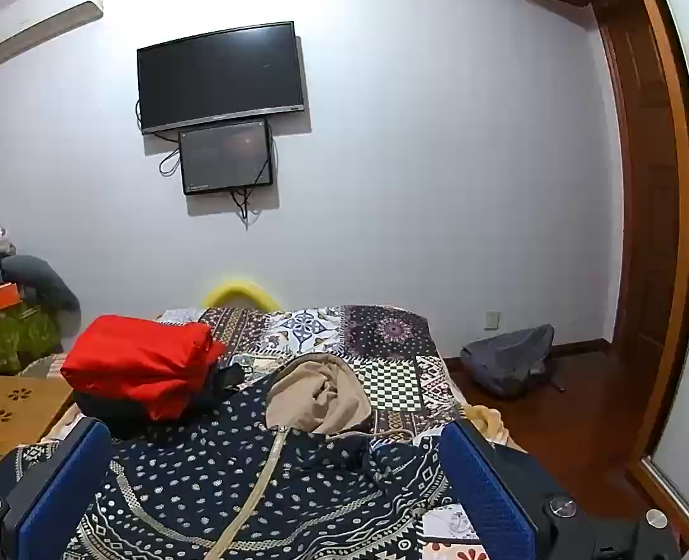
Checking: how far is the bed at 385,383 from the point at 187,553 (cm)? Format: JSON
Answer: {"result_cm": 58.1}
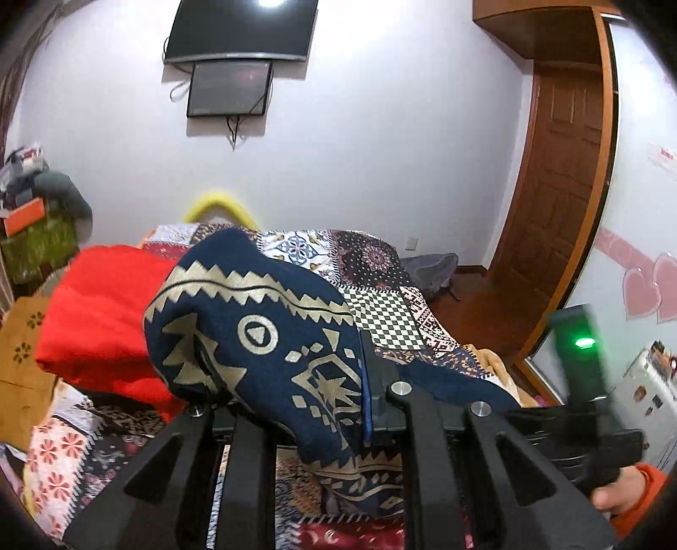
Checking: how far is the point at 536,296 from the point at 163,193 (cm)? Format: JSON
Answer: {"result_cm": 251.1}
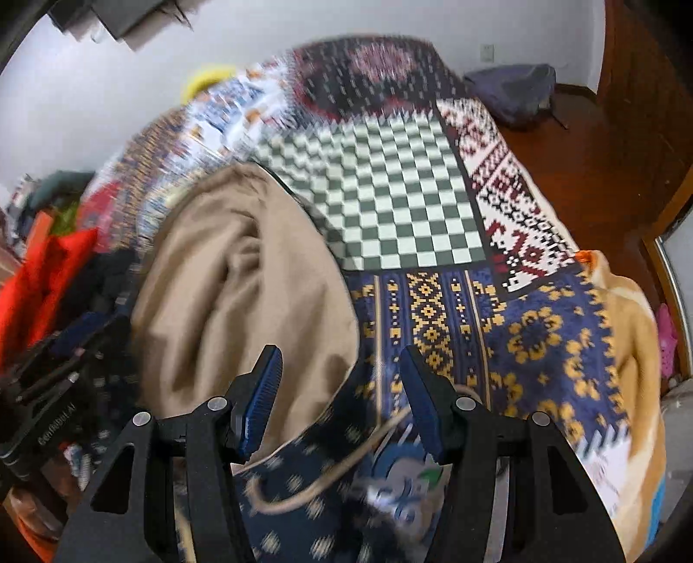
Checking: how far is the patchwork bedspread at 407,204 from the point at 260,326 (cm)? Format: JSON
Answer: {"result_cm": 16.5}
